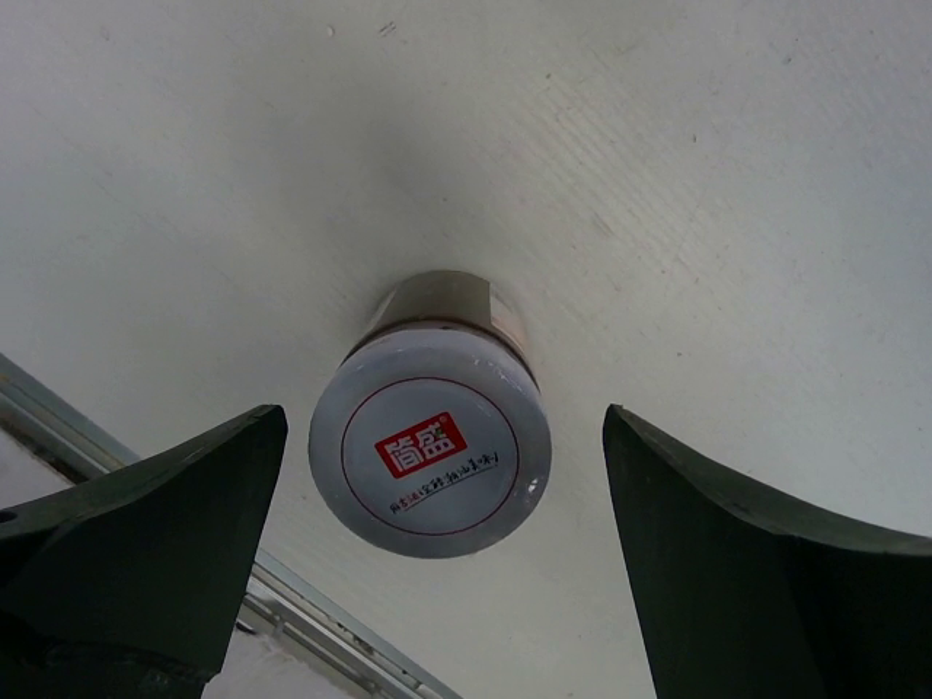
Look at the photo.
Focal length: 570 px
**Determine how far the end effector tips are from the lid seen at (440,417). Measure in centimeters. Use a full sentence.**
The lid seen at (440,417) is located 1.4 centimeters from the end effector's fingertips.

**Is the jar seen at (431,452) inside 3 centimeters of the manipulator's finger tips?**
Yep.

